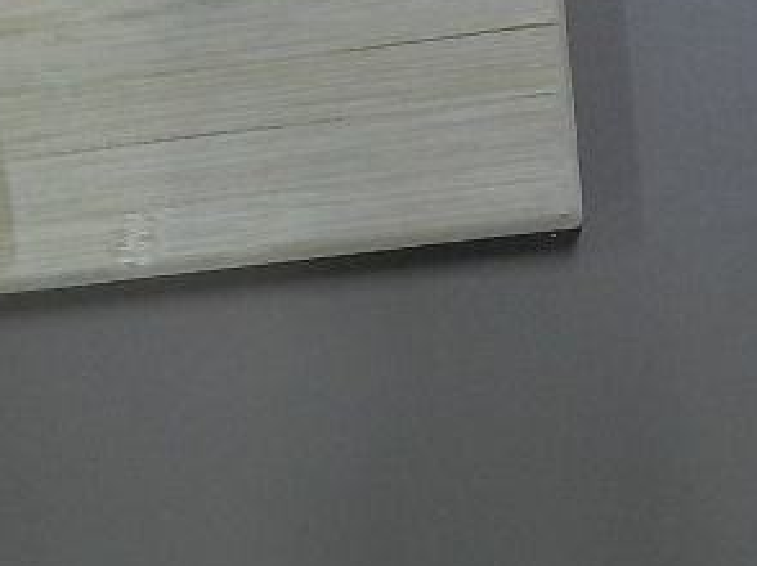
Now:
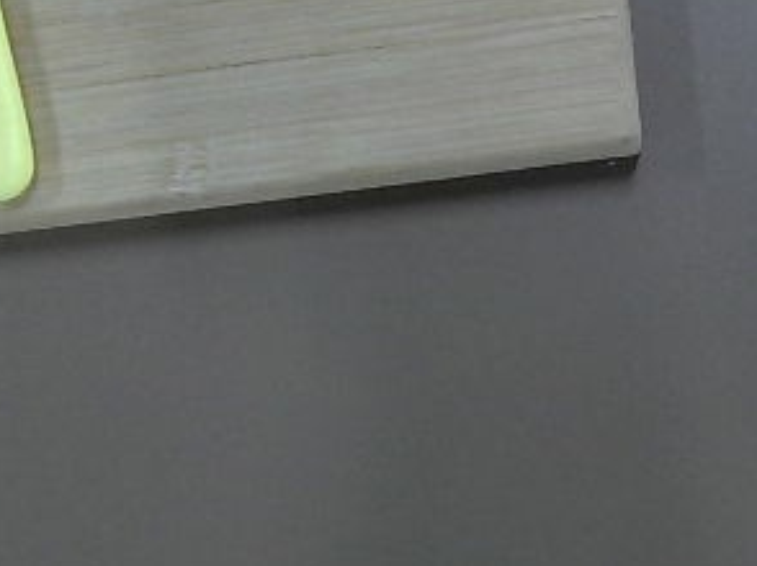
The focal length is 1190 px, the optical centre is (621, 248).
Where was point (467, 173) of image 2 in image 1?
[411, 246]
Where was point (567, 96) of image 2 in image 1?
[509, 171]
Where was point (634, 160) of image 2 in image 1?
[576, 232]
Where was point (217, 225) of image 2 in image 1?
[169, 292]
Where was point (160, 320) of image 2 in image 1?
[113, 385]
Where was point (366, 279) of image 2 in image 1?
[314, 347]
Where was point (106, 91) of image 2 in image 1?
[59, 161]
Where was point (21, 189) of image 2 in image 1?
out of view
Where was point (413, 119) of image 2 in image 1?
[358, 193]
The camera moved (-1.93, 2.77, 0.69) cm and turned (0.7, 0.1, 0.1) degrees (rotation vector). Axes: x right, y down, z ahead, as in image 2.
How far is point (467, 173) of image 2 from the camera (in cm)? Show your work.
Match in image 1: (411, 246)
Lens distortion: small
Without the rotation = (411, 246) rotated by (-0.7, -0.1, -0.1) degrees = (409, 261)
Parallax in y = 261 − 173 = 88 px
Pixels from centre = 261 − 248 = 13 px
Depth = (focal length × move down − pixels from centre × move ahead) ÷ parallax = (1190 × 2.77 − 13 × 0.69) ÷ 88 = (3296.3 − 8.97) ÷ 88 = 3287.33 ÷ 88 = 37.4 cm
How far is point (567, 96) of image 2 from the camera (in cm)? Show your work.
Match in image 1: (509, 171)
Lens distortion: small
Without the rotation = (509, 171) rotated by (-0.7, -0.1, -0.1) degrees = (507, 186)
Parallax in y = 186 − 96 = 90 px
Pixels from centre = 186 − 248 = -62 px
Depth = (focal length × move down − pixels from centre × move ahead) ÷ parallax = (1190 × 2.77 − (-62) × 0.69) ÷ 90 = (3296.3 − (-42.78)) ÷ 90 = 3339.08 ÷ 90 = 37.1 cm
